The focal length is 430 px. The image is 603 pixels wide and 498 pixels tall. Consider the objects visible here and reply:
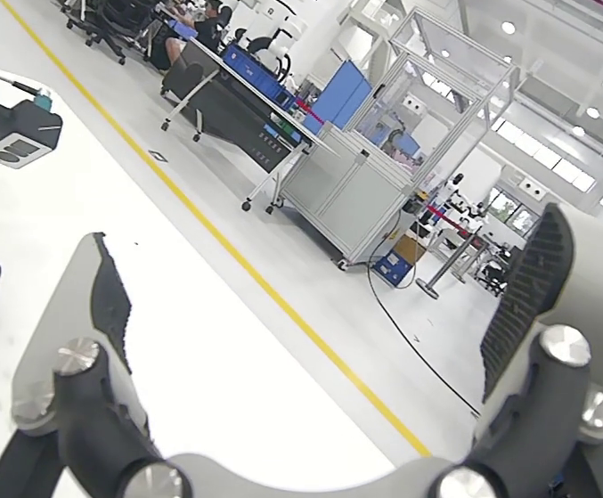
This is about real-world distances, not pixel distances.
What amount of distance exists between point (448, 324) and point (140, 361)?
4.256 m

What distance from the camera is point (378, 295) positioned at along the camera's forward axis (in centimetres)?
362.4

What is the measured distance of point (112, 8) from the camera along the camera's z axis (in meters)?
4.234

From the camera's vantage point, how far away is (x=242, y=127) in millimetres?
3564

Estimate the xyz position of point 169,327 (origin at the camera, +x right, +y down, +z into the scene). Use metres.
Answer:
(-0.134, 0.081, 0.440)

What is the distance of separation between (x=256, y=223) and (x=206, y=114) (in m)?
1.271

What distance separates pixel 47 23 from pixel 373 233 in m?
3.618

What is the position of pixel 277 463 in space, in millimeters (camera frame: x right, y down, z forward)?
(-20, 193, 391)

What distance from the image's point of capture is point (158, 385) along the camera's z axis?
0.372 m

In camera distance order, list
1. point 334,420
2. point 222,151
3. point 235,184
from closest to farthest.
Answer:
point 334,420 < point 235,184 < point 222,151

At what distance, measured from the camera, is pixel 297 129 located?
3.174 meters

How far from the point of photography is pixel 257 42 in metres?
4.416

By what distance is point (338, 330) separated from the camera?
258.8 cm

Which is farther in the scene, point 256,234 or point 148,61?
point 148,61

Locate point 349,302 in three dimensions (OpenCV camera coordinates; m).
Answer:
(0.361, 0.383, 3.079)

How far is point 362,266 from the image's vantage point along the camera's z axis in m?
4.013

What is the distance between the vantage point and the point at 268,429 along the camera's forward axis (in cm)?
41.8

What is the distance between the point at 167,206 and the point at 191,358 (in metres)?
2.175

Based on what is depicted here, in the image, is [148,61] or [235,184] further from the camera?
[148,61]

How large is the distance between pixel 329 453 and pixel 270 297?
6.334 feet

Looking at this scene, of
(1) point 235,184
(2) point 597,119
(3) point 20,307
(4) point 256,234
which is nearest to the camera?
(3) point 20,307

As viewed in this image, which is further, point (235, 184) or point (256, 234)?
point (235, 184)

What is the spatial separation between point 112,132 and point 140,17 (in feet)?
7.803
